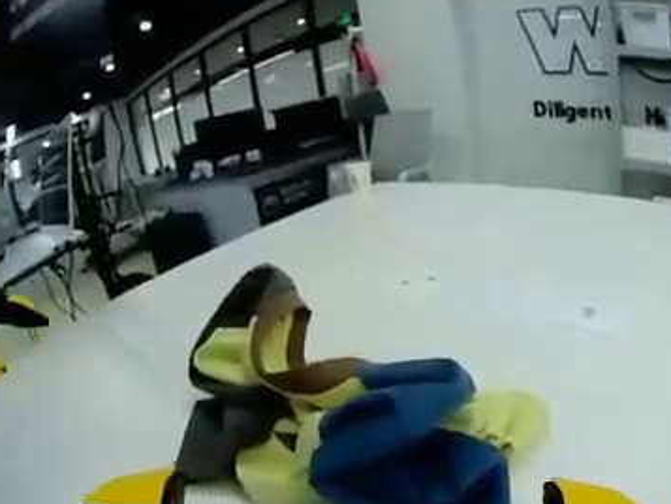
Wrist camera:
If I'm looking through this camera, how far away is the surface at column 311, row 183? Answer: ~258.1 centimetres
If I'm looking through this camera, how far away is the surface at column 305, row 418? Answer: ~22.0 centimetres
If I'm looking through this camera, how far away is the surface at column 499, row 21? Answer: ~214.7 centimetres
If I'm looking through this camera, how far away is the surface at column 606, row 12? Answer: ~129.2 centimetres
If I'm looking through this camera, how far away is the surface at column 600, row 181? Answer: ~208.0 centimetres
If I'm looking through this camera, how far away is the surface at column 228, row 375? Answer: ~29.5 centimetres
